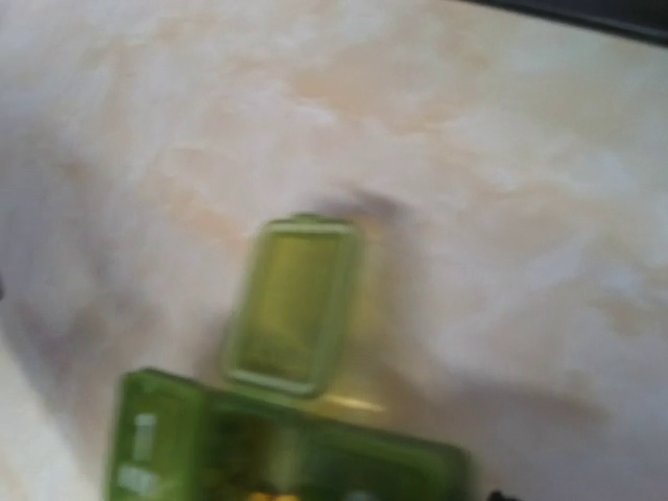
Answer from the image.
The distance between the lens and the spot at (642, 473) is 87 mm.
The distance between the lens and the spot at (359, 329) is 126 mm.
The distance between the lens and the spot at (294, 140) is 151 mm.
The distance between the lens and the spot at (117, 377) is 167 mm.
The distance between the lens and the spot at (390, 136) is 134 mm.
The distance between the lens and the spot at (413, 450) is 87 mm.
